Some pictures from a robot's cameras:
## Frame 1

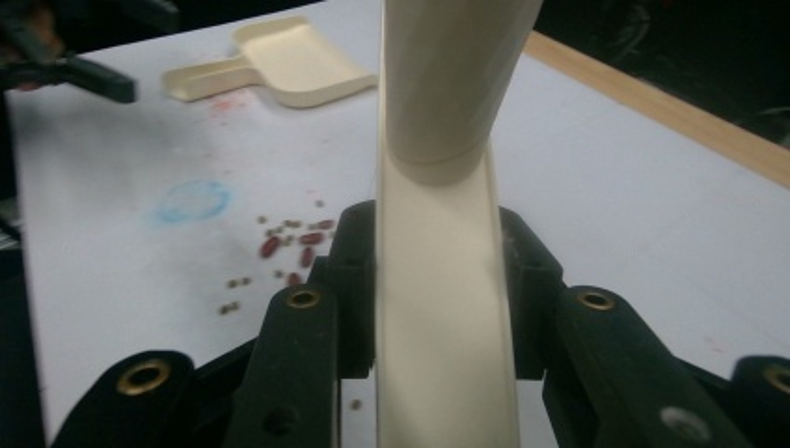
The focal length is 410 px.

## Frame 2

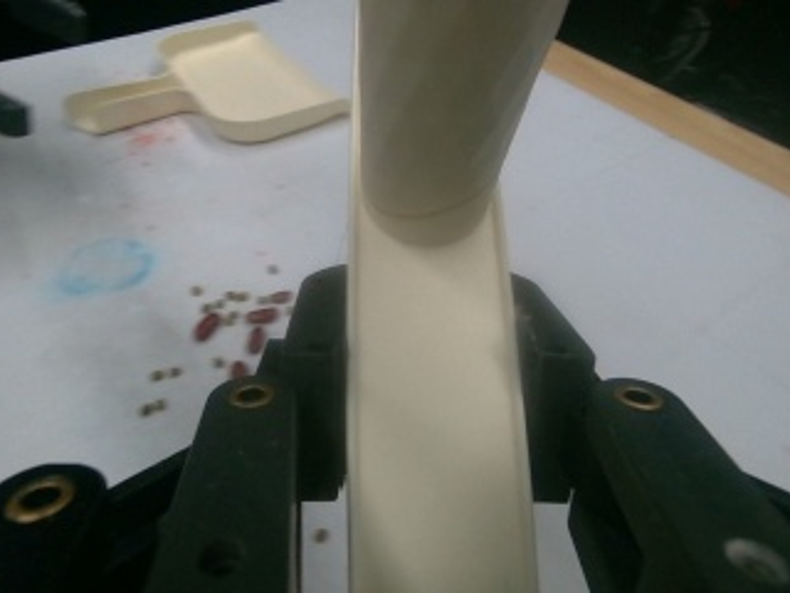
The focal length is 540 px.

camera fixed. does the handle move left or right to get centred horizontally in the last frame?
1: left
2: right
2
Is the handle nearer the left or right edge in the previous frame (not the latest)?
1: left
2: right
1
